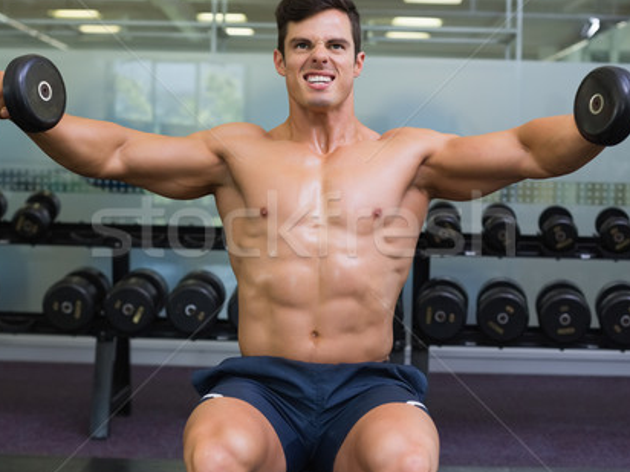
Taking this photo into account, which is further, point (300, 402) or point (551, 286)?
point (551, 286)

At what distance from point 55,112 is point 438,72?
3100 millimetres

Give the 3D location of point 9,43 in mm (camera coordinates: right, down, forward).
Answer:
(-1663, -1051, 4471)

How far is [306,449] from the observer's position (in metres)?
1.73

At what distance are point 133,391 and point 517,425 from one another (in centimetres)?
180

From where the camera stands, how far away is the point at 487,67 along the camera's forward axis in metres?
4.46

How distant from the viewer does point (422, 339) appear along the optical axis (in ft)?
10.8

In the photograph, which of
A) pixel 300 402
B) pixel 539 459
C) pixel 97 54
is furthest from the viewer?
pixel 97 54

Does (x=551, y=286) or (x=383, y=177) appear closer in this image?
(x=383, y=177)

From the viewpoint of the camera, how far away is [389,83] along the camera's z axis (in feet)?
14.7

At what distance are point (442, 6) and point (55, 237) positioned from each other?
2.43 metres

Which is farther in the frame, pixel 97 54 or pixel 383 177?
pixel 97 54

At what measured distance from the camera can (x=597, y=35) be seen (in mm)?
4456

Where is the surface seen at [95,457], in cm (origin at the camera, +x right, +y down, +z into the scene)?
(-79, 79, 296)

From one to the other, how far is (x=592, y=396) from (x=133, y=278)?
233 cm

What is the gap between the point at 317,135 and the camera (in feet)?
6.45

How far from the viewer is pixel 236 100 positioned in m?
4.50

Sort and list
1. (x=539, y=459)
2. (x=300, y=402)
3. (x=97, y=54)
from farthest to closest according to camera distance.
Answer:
(x=97, y=54) → (x=539, y=459) → (x=300, y=402)

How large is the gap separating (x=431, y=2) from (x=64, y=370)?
9.25ft

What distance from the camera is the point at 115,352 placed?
3.51 meters

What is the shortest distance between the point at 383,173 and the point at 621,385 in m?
3.00

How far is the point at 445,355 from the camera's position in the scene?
4.51 m

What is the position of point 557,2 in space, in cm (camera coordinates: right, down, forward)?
(131, -127, 449)
